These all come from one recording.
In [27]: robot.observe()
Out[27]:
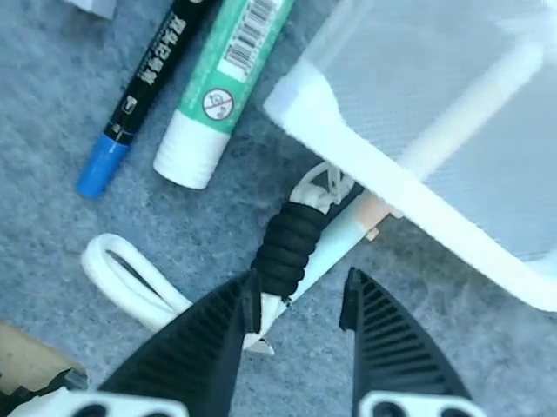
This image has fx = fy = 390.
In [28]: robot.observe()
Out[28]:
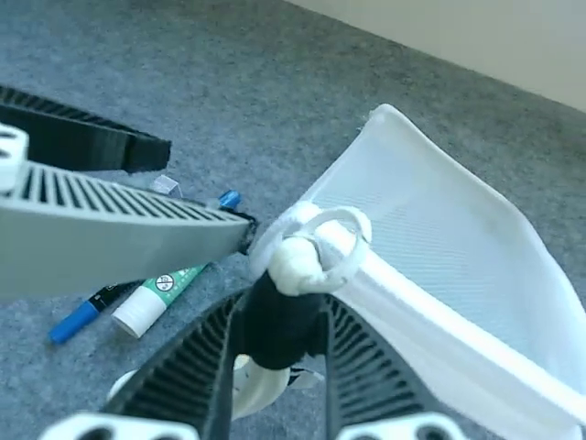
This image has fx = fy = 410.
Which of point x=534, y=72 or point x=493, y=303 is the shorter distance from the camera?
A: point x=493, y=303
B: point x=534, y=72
A
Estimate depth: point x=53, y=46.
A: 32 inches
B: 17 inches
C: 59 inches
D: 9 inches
B
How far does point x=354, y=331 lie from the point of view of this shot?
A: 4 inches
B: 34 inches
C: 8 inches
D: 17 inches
A
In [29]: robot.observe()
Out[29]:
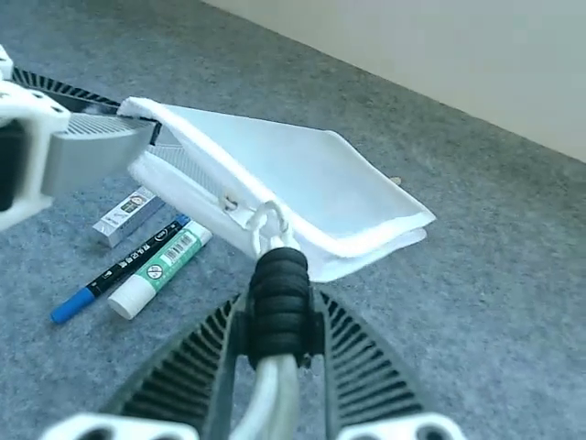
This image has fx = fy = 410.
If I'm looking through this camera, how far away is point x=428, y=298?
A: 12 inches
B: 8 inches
A
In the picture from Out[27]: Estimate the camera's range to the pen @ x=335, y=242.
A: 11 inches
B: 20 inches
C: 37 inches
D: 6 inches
D
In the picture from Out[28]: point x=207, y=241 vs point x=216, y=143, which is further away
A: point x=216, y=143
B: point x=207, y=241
A
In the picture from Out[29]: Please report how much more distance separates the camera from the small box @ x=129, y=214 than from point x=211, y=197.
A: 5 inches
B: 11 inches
A
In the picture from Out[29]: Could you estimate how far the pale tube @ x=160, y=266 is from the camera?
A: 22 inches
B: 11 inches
B
